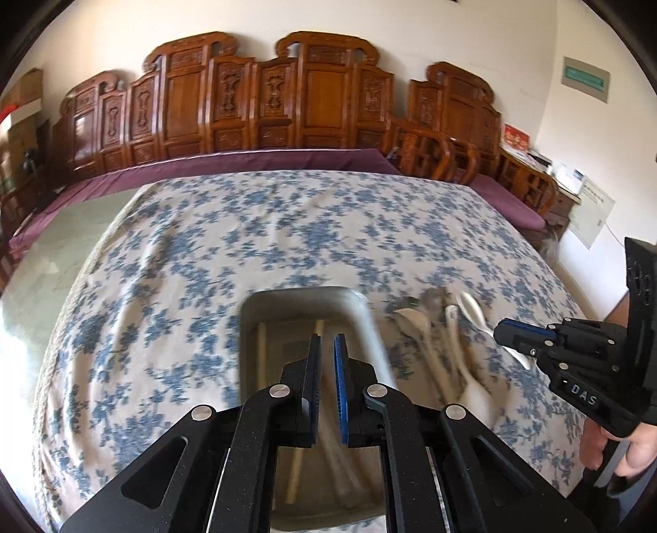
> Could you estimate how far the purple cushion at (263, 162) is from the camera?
92.0 centimeters
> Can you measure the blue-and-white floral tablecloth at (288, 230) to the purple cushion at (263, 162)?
67.6 centimeters
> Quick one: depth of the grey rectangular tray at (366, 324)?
24.4 centimeters
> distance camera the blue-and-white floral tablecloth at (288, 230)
40.5 centimeters
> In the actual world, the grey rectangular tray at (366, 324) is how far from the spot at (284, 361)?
9.0 centimeters
